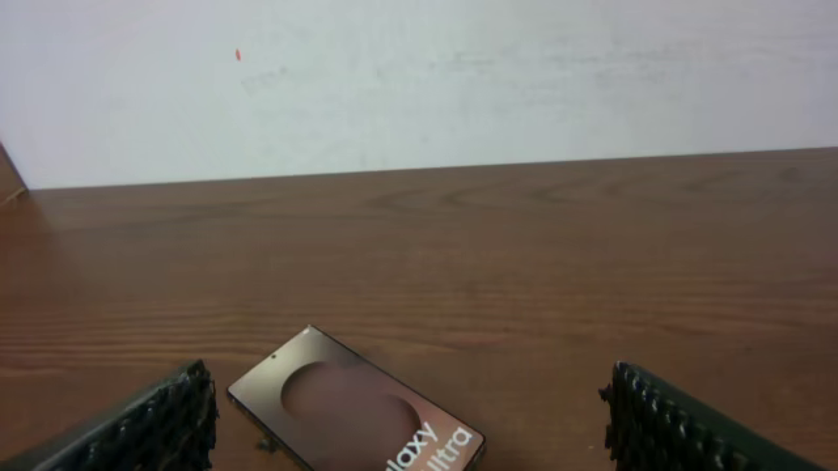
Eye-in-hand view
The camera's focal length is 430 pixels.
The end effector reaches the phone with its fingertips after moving 49 mm left, 151 mm down and 121 mm forward.
